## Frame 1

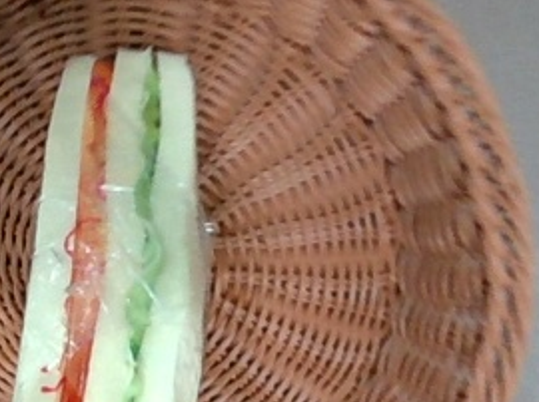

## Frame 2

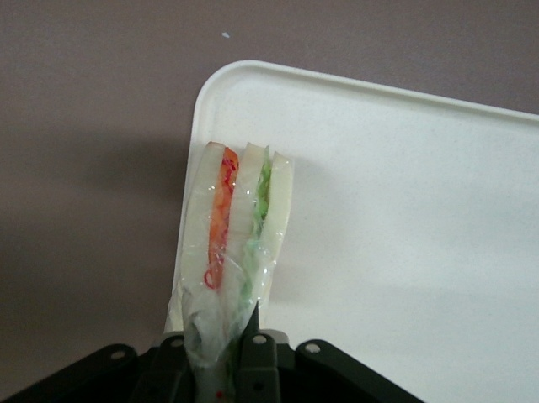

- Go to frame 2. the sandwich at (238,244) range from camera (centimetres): 14
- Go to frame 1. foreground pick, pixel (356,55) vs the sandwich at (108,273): sandwich at (108,273)
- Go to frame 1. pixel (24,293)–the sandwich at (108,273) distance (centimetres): 10
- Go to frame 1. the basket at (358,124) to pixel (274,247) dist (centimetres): 6
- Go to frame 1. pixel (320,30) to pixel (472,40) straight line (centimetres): 7
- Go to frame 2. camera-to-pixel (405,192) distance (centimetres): 22
